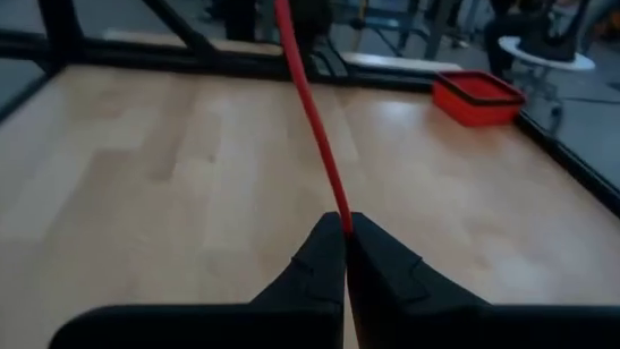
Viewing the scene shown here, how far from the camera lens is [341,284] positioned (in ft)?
0.214

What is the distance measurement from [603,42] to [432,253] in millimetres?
6486

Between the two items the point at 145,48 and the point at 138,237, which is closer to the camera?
the point at 138,237

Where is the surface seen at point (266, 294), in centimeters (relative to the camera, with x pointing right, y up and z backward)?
(-0.7, -2.0, -6.2)

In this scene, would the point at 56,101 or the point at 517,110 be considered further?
the point at 517,110

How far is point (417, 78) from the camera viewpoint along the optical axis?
0.679m

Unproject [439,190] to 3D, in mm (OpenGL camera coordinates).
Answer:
(152, -19, -433)

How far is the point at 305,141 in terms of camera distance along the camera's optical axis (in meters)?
0.480

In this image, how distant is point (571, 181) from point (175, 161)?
0.509m

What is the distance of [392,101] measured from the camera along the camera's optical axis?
62.3cm

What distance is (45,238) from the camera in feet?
0.986

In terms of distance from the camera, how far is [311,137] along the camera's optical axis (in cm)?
49.0

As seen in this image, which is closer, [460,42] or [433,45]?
[433,45]

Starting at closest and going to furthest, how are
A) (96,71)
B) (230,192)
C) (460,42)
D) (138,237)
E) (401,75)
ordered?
(138,237), (230,192), (96,71), (401,75), (460,42)

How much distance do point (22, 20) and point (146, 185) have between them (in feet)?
11.008

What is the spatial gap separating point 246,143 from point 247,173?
6.4cm

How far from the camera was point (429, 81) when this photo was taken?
0.674 meters

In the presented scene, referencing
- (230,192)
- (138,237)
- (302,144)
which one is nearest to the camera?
(138,237)

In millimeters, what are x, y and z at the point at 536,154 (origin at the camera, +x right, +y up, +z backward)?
(334, 29, -539)

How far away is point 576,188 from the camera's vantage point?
18.83 inches

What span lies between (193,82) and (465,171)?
421 mm

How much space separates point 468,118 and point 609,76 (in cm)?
453.6

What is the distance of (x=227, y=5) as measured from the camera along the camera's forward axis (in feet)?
3.035
